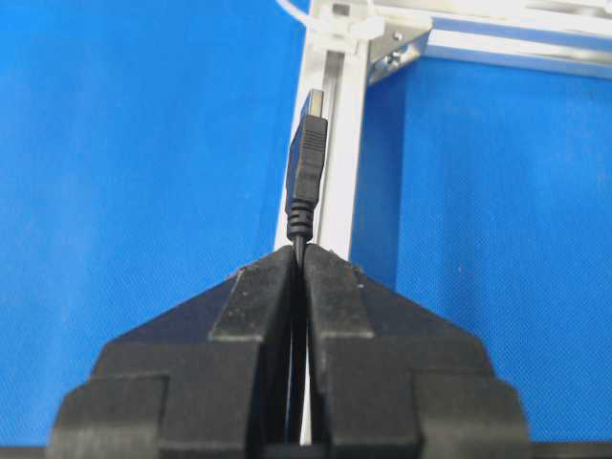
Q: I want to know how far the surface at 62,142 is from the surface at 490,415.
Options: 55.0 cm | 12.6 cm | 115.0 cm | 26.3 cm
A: 26.3 cm
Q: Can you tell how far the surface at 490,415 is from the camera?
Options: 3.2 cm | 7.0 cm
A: 7.0 cm
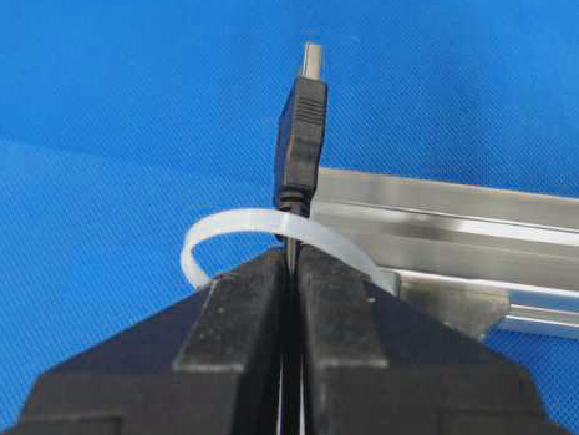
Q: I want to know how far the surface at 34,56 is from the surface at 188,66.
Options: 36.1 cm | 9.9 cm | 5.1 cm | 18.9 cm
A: 5.1 cm
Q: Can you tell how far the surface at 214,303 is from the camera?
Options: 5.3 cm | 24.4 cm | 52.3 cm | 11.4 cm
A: 11.4 cm
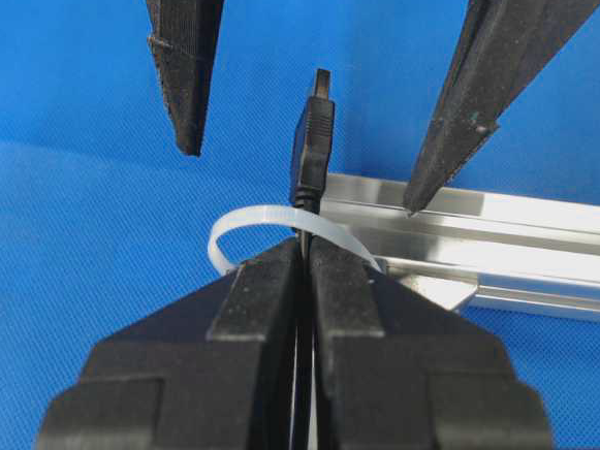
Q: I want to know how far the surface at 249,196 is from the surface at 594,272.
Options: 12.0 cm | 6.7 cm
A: 12.0 cm
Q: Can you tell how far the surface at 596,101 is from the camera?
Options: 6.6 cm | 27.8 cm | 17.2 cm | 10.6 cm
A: 27.8 cm
